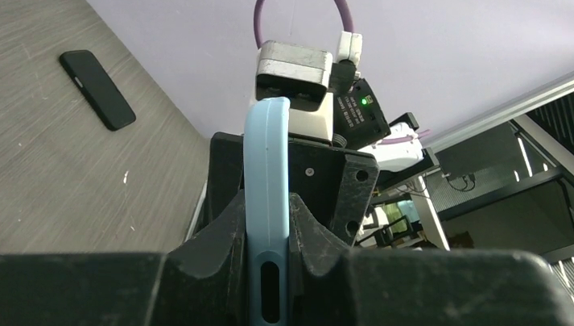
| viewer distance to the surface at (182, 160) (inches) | 28.9 |
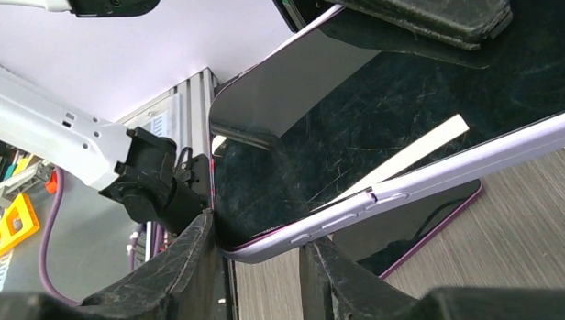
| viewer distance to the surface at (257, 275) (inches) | 17.5 |
